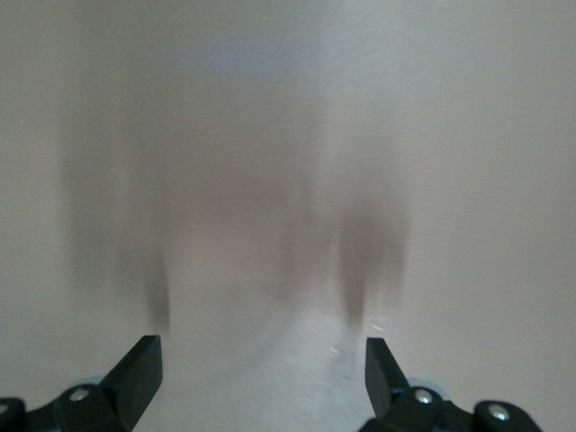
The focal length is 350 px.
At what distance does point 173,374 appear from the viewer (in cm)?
16.3

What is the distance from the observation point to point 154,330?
0.161 metres

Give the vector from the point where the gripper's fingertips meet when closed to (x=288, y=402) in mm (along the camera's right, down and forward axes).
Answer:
(10, 29, 2)

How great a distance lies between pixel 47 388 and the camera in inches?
6.42

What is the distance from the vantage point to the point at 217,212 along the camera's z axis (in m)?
0.156

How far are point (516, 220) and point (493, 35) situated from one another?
0.082m

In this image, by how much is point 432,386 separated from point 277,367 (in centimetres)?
7.5

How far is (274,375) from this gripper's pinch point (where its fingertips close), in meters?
0.016

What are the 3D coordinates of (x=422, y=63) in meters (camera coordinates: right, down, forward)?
(0.058, -0.067, 0.151)

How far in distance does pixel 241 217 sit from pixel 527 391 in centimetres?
16.1

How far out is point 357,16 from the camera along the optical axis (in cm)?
14.8

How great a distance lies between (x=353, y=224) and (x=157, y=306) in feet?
0.319

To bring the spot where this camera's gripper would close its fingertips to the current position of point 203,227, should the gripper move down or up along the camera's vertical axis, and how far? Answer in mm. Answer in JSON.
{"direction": "up", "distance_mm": 55}

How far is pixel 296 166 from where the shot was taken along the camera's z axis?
0.506 feet

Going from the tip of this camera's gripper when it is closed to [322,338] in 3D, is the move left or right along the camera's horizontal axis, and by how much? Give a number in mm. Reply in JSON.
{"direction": "right", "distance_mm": 26}

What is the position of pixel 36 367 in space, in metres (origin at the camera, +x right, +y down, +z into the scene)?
(-0.119, 0.071, 0.162)

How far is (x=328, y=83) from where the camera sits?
15.1 centimetres

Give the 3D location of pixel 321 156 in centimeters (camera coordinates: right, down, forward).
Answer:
(1.4, -2.7, 15.4)

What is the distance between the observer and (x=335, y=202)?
15.6 cm

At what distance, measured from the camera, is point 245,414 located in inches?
6.54

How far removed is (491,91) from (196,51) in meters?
0.130
